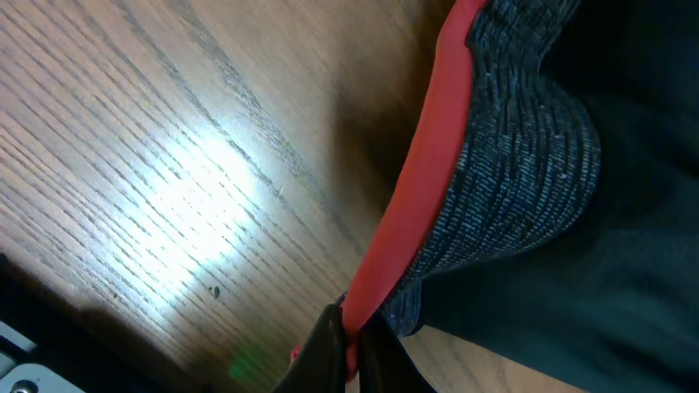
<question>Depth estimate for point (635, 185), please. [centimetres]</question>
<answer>15.9 cm.</answer>
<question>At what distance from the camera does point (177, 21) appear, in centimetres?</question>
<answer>13.9 cm.</answer>
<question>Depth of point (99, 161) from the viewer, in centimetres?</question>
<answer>15.1 cm.</answer>
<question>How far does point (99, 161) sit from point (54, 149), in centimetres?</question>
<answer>1.8 cm.</answer>
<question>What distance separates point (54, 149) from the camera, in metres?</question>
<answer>0.147 m.</answer>
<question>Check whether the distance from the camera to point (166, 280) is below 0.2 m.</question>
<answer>Yes.</answer>
